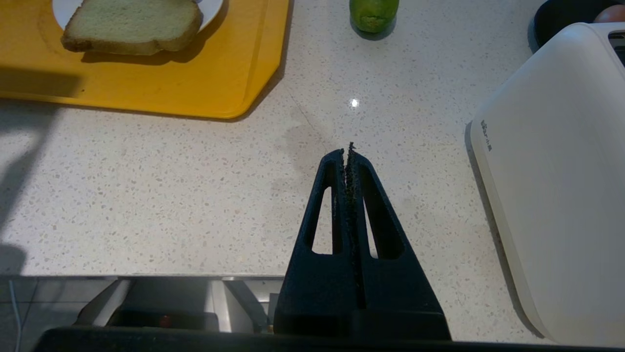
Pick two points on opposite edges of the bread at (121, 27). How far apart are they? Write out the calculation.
Real span: about 14.2 cm
Endpoints: (65, 27), (199, 27)
Span in pixels = 199 - 65 = 134 px
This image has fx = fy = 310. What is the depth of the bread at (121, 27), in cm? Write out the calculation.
Distance from the camera = focal length * real span / span in pixels = 310 * 14.2 / 134 = 32.9 cm
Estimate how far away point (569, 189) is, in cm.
22.7
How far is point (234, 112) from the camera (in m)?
0.34
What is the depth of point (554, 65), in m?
0.23
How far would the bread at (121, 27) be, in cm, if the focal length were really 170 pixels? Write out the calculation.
Distance from the camera = focal length * real span / span in pixels = 170 * 14.2 / 134 = 18.0 cm
